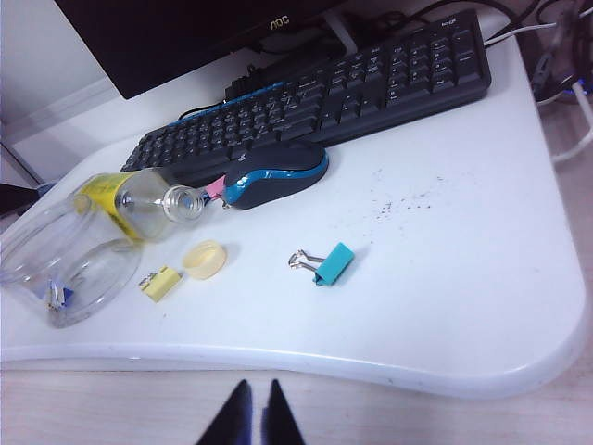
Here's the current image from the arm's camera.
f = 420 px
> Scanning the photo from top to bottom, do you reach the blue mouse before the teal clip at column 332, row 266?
yes
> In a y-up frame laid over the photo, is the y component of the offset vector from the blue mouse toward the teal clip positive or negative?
negative
